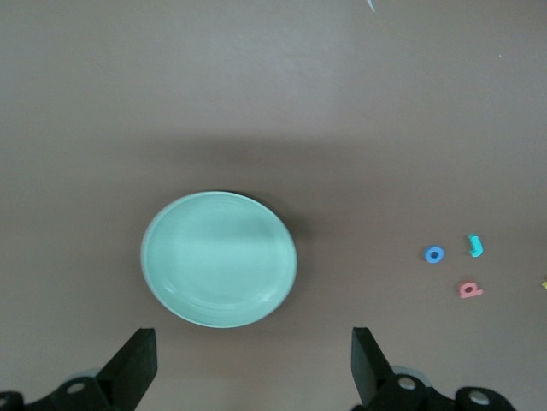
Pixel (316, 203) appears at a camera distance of 17 inches.
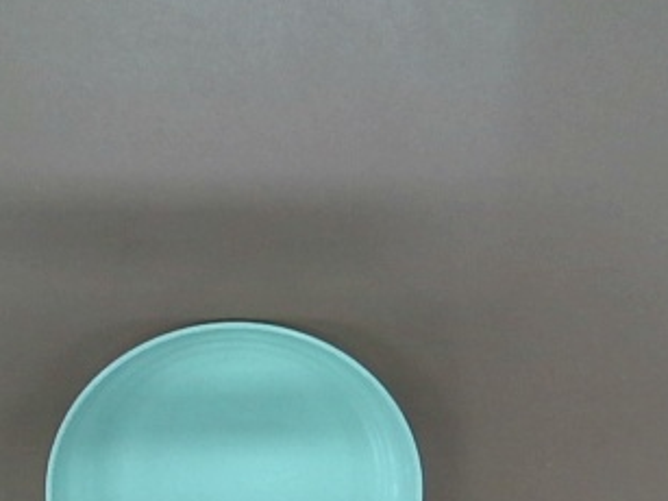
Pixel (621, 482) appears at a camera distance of 19 inches.
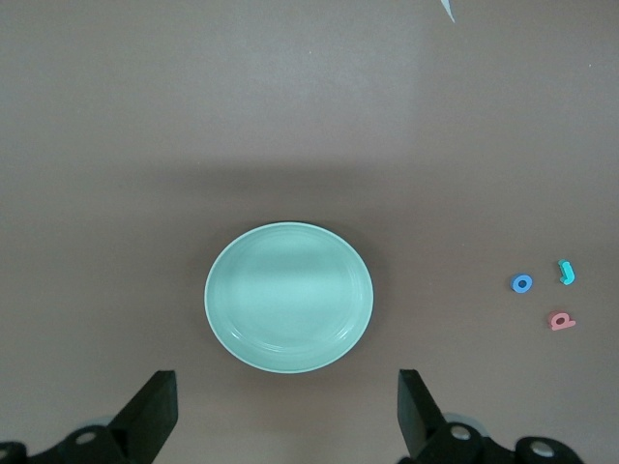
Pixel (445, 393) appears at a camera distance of 21 inches.
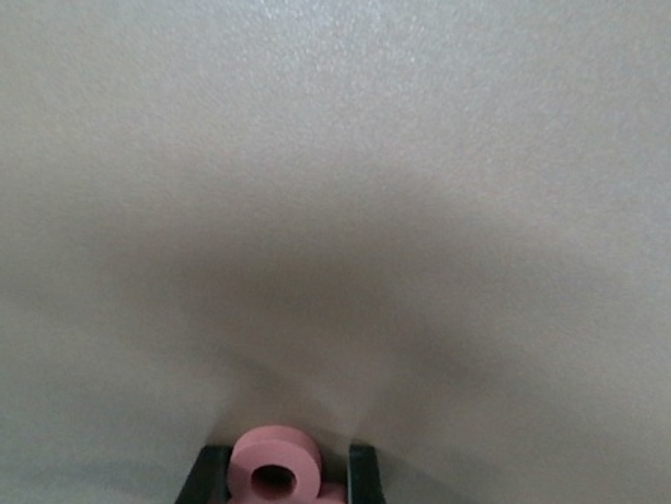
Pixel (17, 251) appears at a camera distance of 5 inches.
